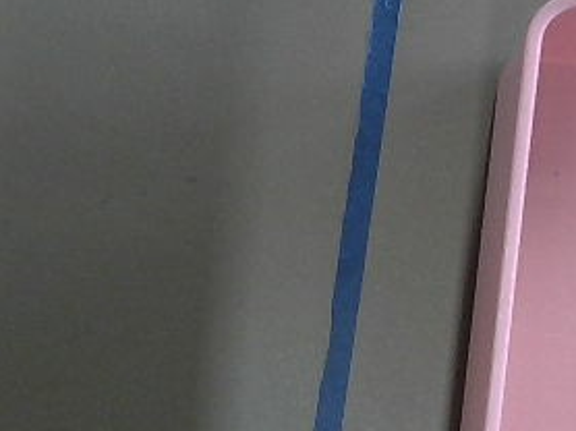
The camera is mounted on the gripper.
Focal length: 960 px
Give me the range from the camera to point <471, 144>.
about 34.7 centimetres
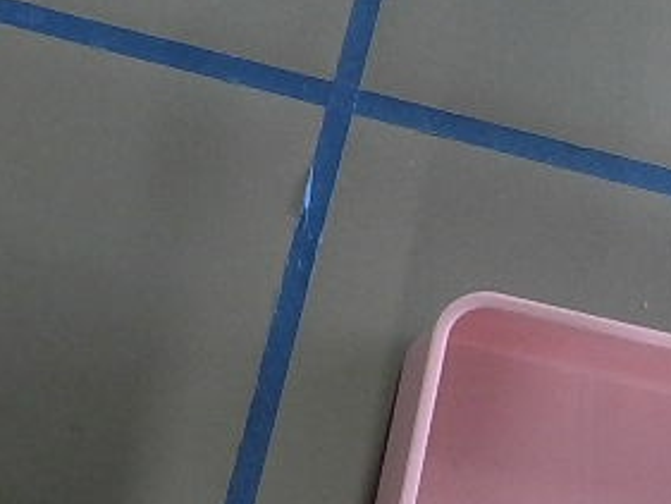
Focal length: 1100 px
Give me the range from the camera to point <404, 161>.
about 40.7 centimetres
